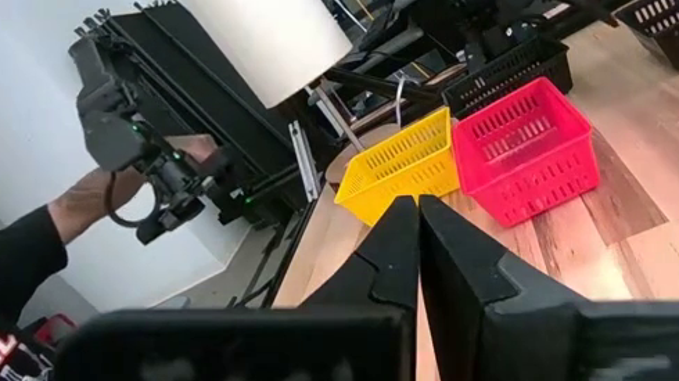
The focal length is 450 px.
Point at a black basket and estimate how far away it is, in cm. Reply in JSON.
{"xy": [507, 79], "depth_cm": 56.8}
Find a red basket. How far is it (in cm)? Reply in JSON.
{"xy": [523, 143], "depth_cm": 49.3}
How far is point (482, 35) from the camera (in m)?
0.73
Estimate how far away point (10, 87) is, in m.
2.63
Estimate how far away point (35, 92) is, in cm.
267.5
